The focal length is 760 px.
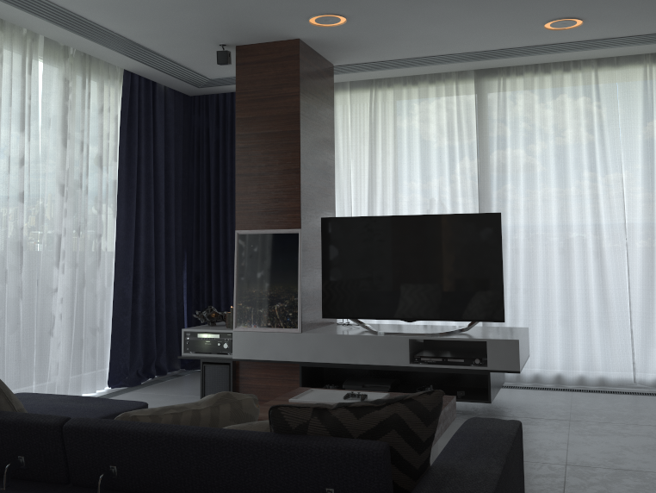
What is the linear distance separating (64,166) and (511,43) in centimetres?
335

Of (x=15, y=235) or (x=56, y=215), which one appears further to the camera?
(x=56, y=215)

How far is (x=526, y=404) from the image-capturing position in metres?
5.38

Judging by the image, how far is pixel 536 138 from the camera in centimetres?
622

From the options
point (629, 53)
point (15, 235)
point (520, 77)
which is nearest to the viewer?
point (15, 235)

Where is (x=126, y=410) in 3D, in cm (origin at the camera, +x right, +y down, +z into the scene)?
(-96, 78, 365)

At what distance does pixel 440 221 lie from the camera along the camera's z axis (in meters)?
5.10

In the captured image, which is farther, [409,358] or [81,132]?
[81,132]

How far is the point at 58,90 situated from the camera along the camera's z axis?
5.34m

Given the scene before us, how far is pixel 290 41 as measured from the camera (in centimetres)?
529

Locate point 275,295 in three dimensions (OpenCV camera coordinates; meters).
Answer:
(-0.37, 0.33, 5.27)

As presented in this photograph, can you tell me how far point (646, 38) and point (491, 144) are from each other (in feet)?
4.70

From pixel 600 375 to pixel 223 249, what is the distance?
3.32 meters

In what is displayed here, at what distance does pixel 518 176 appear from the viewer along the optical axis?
6.26 m

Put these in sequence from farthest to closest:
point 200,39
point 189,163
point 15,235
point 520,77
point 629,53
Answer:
point 189,163
point 520,77
point 629,53
point 200,39
point 15,235

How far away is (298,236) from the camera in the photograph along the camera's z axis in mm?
5246

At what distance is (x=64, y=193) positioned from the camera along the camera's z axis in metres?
5.31

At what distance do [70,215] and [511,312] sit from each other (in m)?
3.52

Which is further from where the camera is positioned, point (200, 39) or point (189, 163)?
point (189, 163)

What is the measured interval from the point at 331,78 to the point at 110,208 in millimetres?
2037

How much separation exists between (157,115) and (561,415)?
158 inches

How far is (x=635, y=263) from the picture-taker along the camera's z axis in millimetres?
5985

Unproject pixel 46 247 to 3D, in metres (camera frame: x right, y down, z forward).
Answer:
(-1.98, 0.01, 5.27)
